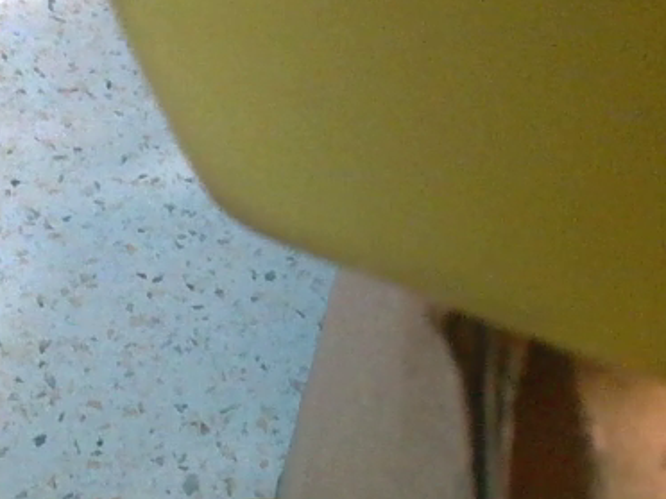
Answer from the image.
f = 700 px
Operator: How far is the spot at pixel (67, 290) from where the picture was taken?
(A) 13.8 cm (B) 19.7 cm
Robot: B
Operator: At what distance from the camera does the spot at pixel (72, 342) appear?
(A) 31.0 cm (B) 19.1 cm (C) 50.6 cm (D) 82.4 cm
Robot: B
Operator: Judging from the image, how far is the spot at pixel (104, 412) from the spot at pixel (276, 458)?
(A) 4.6 cm (B) 13.3 cm (C) 7.8 cm (D) 2.7 cm
Robot: A
Operator: Now find how far the spot at pixel (72, 342) is from the spot at pixel (128, 256).
(A) 0.8 cm (B) 5.7 cm (C) 2.9 cm (D) 1.5 cm
Robot: C
